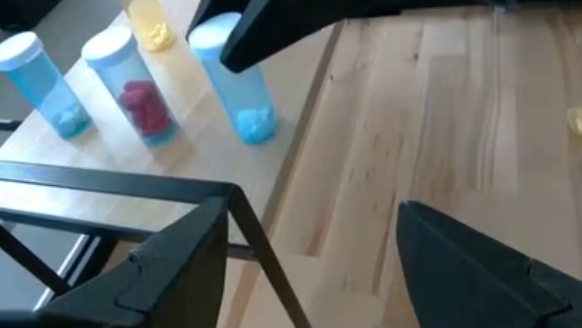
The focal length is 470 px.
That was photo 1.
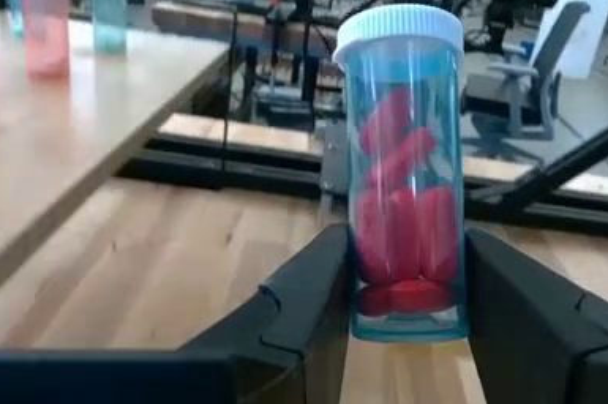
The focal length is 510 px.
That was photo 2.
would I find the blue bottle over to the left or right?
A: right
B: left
A

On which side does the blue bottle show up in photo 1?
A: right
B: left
B

